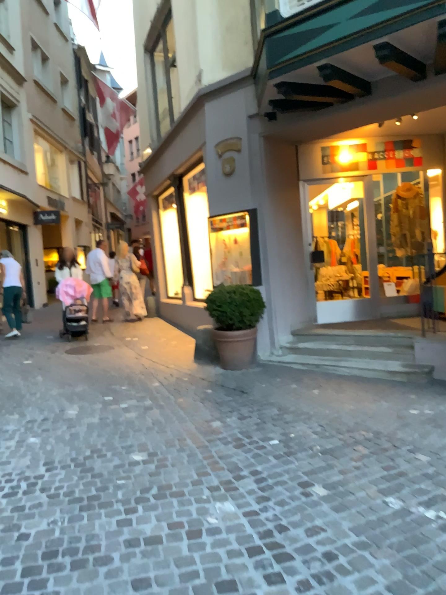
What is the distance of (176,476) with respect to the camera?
306cm

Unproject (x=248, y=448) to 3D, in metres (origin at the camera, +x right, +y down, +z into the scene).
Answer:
(0.18, 1.09, 3.45)

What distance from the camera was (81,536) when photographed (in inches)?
96.3

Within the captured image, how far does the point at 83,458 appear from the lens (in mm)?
3404

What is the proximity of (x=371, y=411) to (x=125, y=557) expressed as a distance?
8.22ft

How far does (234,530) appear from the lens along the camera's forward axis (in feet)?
8.00

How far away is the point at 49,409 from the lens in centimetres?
454

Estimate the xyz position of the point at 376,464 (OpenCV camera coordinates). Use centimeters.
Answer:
(96, 108, 309)

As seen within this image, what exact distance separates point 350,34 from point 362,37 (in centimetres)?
10

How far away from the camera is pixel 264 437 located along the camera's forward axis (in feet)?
12.0

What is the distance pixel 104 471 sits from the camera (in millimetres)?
3174

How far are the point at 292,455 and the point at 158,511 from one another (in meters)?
1.03

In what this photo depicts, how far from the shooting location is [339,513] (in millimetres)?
2537

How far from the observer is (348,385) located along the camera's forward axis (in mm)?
4996

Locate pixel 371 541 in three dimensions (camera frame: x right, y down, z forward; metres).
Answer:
(0.69, 1.15, 2.29)
